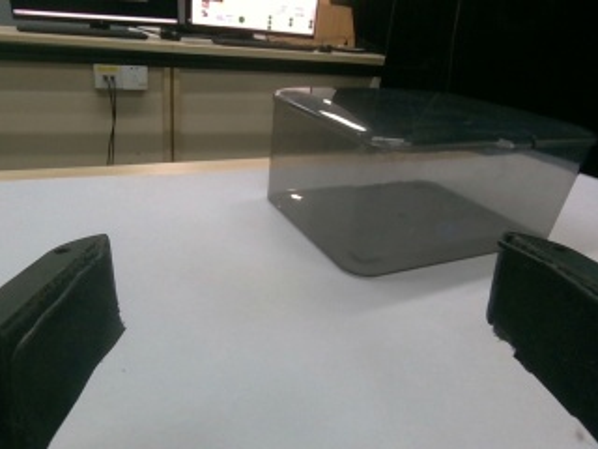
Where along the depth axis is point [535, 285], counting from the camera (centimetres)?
approx. 8.6 centimetres

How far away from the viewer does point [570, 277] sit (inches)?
approx. 3.1 inches

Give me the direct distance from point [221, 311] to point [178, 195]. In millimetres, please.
approx. 177 millimetres

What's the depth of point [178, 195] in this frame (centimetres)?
approx. 38.4 centimetres

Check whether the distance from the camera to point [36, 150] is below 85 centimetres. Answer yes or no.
no

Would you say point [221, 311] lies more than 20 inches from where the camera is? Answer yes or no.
no

